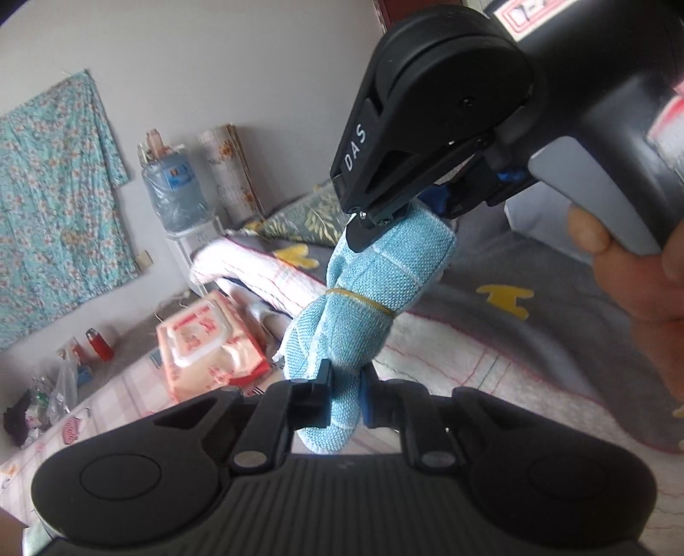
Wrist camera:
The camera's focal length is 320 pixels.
Q1. Find the depth of the point at x=333, y=60.
A1. 199.0 cm

Q2. Find the depth of the point at x=85, y=201.
A2. 122.1 cm

Q3. Find the depth of the point at x=293, y=131.
A3. 198.1 cm

Q4. Find the depth of the point at x=125, y=81.
A4. 113.8 cm

Q5. Find the depth of the point at x=361, y=350.
A5. 13.7 cm

Q6. Find the depth of the point at x=523, y=365.
A6. 20.4 cm

Q7. From this vantage point, how far off is the point at x=530, y=249?
A7. 36.0 cm

Q8. How far apart are the point at x=293, y=131 and the point at x=530, y=249 in real space, point to point?
A8. 201.3 cm

